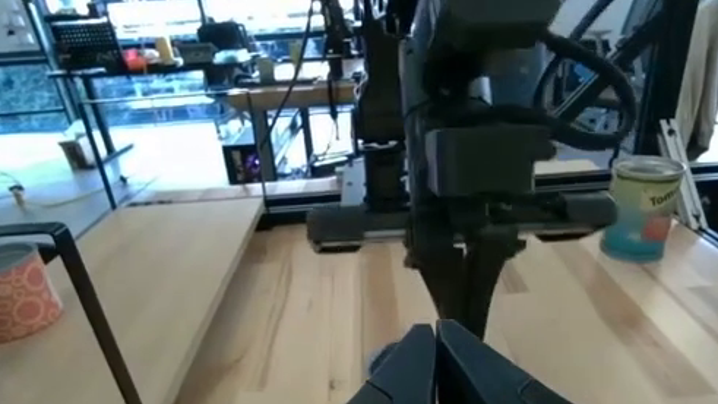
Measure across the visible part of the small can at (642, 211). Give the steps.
True span ≈ 11.1 cm
Endpoints: (634, 261), (651, 157)
Span in pixels = √((651 − 634)² + (261 − 157)²) = 105 px
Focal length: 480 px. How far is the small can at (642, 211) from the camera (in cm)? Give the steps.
Depth = focal length × true span / span in pixels = 480 × 11.1 / 105 = 50.7 cm
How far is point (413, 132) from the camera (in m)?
0.28
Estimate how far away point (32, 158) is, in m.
3.77
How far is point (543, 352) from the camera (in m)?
0.39
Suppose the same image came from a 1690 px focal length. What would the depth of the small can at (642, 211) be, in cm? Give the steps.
Depth = focal length × true span / span in pixels = 1690 × 11.1 / 105 = 178.7 cm
